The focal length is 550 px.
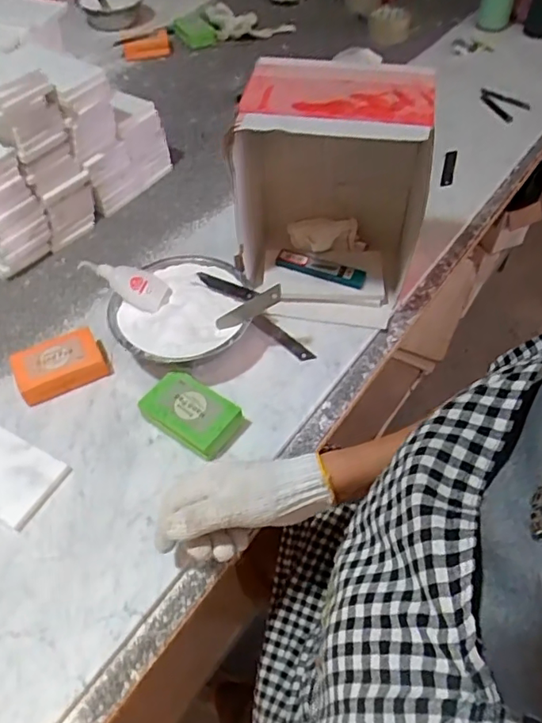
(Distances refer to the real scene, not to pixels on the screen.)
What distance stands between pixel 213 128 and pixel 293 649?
859 millimetres

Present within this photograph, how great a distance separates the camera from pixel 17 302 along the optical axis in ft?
2.37

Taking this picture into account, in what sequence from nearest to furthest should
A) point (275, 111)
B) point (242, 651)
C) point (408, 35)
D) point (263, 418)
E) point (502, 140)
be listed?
point (275, 111)
point (263, 418)
point (502, 140)
point (242, 651)
point (408, 35)

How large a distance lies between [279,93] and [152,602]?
1.622ft

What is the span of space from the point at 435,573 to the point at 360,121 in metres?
0.41

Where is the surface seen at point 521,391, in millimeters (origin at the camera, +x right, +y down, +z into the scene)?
(132, 16, 291)

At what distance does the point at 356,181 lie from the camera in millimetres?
686

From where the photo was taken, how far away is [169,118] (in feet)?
3.31

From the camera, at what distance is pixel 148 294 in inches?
25.55

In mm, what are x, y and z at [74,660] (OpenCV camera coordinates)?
(-163, 248, 458)

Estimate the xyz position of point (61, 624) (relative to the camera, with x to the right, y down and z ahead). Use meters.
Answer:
(-0.179, 0.225, 0.473)

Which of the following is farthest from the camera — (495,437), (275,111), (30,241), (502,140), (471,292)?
(471,292)

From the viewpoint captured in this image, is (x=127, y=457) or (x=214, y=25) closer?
(x=127, y=457)

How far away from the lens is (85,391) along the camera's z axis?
2.038 feet

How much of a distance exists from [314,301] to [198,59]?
31.01 inches

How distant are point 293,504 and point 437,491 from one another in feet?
0.65

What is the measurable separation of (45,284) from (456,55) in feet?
3.12

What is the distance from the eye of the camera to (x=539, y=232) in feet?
6.19

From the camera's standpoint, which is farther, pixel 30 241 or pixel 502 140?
pixel 502 140

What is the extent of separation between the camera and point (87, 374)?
623 millimetres

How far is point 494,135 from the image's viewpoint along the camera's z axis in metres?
0.97

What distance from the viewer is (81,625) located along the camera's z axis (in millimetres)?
475

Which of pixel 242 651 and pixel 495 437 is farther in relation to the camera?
pixel 242 651
